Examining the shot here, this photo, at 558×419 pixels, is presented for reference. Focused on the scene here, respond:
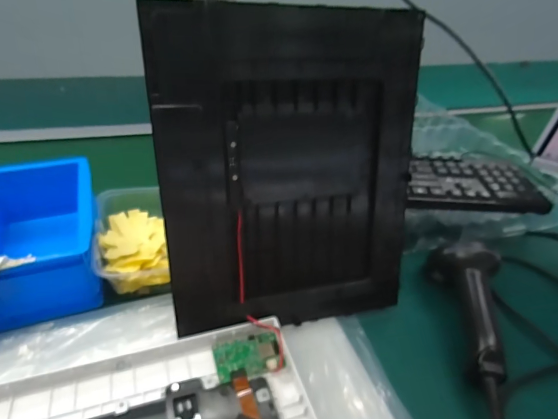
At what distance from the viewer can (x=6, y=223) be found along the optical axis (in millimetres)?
465

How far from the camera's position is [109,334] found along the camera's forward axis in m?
0.34

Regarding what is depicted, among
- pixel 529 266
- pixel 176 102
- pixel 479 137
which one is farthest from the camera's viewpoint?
pixel 479 137

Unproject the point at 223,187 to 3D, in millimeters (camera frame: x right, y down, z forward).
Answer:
(-49, -19, 309)

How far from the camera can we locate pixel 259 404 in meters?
0.30

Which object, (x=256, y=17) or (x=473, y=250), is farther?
(x=473, y=250)

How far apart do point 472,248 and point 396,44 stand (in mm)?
233

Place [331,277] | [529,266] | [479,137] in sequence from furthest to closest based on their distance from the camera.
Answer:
[479,137] > [529,266] > [331,277]

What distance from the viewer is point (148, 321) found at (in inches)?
14.05

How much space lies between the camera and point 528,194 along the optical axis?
477 mm

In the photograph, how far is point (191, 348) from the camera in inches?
13.09

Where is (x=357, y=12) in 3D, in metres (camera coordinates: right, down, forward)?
(0.066, -0.165, 0.313)

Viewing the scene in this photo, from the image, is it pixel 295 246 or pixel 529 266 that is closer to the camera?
pixel 295 246

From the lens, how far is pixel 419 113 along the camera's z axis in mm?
811

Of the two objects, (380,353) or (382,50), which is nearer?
(382,50)

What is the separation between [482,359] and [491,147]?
45.3 centimetres

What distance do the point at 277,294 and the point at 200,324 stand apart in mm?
82

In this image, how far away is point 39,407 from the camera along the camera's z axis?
282mm

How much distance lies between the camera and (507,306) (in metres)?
0.42

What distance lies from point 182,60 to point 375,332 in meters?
0.34

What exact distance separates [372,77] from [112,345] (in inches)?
13.82

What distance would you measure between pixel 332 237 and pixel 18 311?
330 mm

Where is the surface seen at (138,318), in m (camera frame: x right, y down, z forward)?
(-0.144, 0.112, 0.357)
